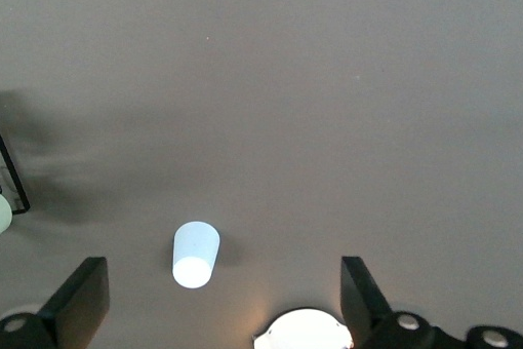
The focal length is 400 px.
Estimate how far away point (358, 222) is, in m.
0.666
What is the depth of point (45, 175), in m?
0.621
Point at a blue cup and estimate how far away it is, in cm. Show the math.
Pixel: (196, 253)
Edge pixels: (187, 288), (200, 221)
Size in pixels = √((200 - 187)² + (288 - 221)²) = 68 px
Real size ≈ 10.7 cm
Distance from the camera = focal length × real size / size in pixels = 400 × 10.7 / 68 = 62.9 cm
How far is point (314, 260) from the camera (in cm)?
69.2
